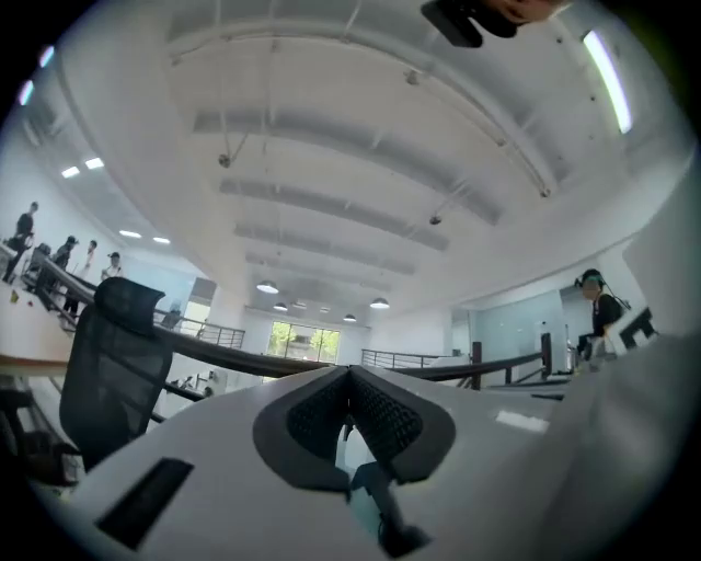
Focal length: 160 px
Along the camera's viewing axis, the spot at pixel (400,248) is 14.3 ft out.
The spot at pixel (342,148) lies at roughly 6.6 ft from the camera.
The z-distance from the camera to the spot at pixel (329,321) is 23.6 ft.
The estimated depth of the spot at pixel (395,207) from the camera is 10.4 ft.
